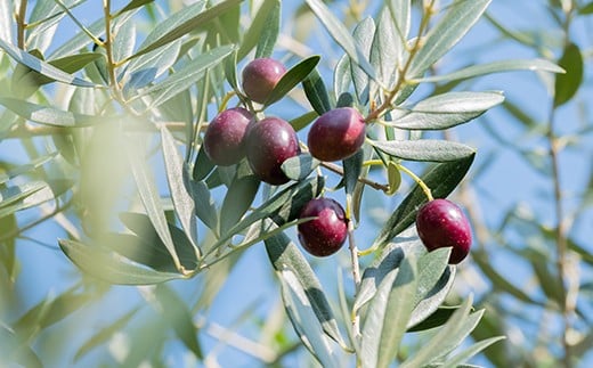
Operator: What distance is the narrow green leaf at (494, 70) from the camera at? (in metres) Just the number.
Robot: 0.479
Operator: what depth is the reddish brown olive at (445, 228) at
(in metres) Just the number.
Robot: 0.516
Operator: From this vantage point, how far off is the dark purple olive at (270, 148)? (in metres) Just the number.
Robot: 0.509
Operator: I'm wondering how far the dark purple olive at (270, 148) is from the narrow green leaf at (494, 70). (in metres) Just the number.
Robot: 0.080
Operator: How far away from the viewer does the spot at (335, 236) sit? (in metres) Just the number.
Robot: 0.524
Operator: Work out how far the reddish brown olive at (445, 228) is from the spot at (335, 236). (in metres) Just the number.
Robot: 0.037
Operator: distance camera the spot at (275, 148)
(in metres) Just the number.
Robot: 0.508
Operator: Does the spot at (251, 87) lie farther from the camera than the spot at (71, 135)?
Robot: No.
